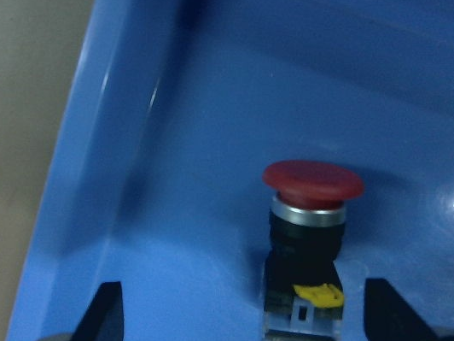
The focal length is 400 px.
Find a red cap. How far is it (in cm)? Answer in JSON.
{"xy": [306, 184], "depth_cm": 14.3}
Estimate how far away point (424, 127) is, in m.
0.166
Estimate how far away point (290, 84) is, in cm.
16.9
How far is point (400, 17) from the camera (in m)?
0.155
